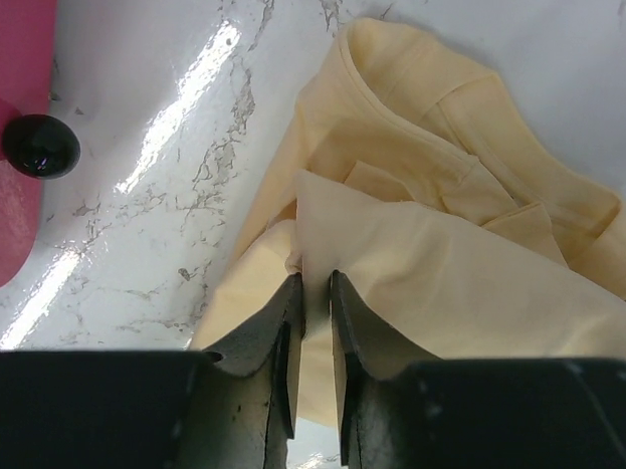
Query: Say the depth of the point at (265, 198).
Result: I'd say 22.7 cm.
Query: Checking: how far is the point at (246, 241) from my camera right now?
Result: Somewhere near 24.0 cm.
Query: Along the viewing direction, how far away is the point at (421, 396)?
Result: 3.4 cm.
Query: How far from the camera would you say the point at (601, 220) is?
Result: Somewhere near 23.3 cm.
Query: Can you estimate how far the point at (421, 396) is from the point at (246, 241)?
Result: Straight line: 21.3 cm.
